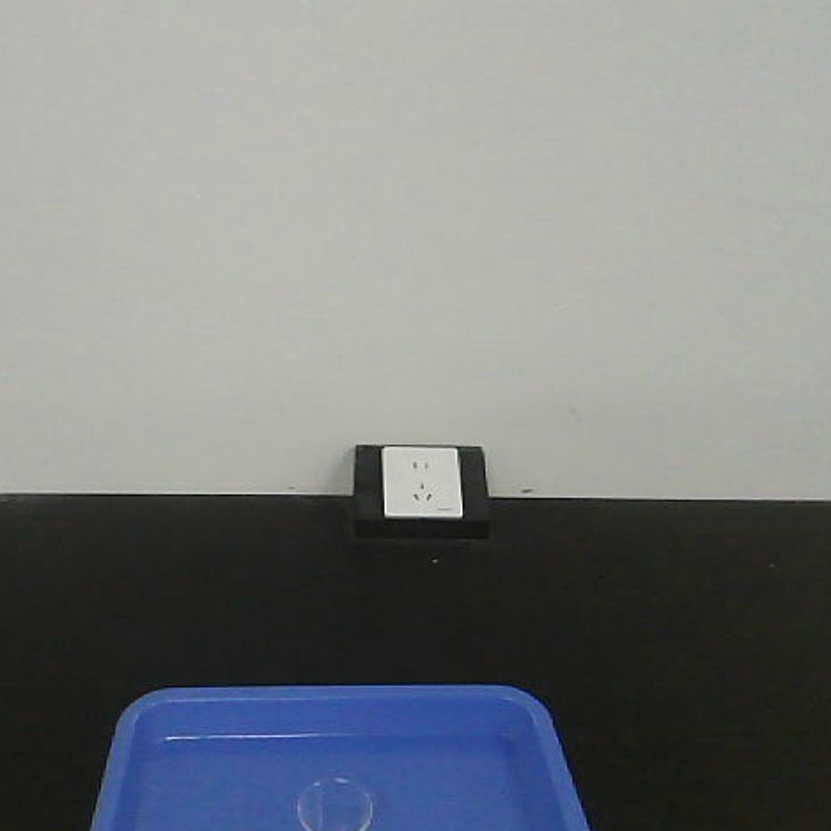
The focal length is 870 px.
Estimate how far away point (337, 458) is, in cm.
101.1
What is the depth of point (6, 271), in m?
0.923
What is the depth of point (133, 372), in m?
0.964
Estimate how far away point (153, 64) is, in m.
0.835
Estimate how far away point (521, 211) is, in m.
0.886
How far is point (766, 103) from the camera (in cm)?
84.0
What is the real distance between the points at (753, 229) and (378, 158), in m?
0.394
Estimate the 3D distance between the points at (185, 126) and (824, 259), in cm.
66.9
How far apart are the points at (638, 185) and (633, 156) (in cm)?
2.9
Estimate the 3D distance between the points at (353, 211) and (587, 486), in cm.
42.1
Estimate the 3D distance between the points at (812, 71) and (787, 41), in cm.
3.7
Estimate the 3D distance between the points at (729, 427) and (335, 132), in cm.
55.1
